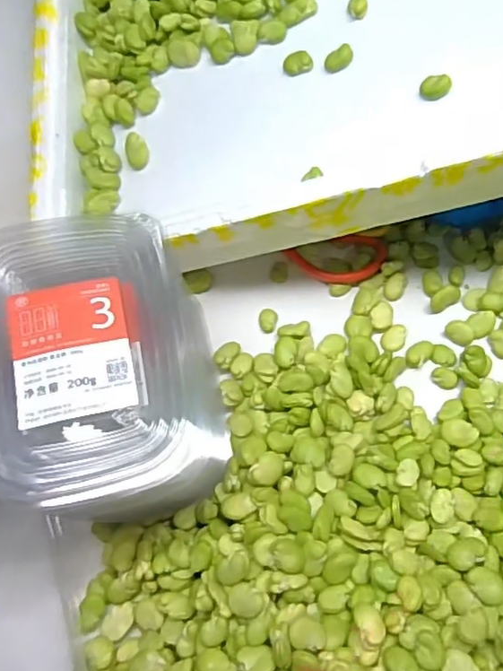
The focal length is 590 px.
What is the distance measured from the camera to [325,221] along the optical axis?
41.3cm

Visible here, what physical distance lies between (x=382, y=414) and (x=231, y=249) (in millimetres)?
172

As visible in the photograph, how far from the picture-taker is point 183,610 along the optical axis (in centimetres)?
41.3

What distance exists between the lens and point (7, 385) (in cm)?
33.9

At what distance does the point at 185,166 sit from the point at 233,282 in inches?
4.00

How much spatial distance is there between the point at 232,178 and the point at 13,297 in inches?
7.92

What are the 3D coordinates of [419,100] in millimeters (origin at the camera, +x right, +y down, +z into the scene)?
(127, -174, 430)

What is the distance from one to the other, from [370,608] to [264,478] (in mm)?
113

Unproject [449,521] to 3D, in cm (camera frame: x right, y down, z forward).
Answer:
(14.5, 13.6, 40.4)

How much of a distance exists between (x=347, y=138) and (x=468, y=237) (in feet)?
0.478

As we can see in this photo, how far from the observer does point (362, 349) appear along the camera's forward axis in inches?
18.37

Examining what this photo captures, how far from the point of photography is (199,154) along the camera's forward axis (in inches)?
19.74

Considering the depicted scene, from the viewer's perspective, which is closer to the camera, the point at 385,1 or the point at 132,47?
the point at 385,1

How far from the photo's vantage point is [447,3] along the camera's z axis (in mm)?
457

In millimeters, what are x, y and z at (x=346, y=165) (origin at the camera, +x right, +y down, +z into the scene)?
(73, -124, 434)

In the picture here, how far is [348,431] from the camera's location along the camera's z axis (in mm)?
448

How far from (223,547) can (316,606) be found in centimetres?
7.7

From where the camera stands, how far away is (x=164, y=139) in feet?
1.706

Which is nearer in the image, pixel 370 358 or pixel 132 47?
pixel 370 358

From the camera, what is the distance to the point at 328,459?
1.421 ft
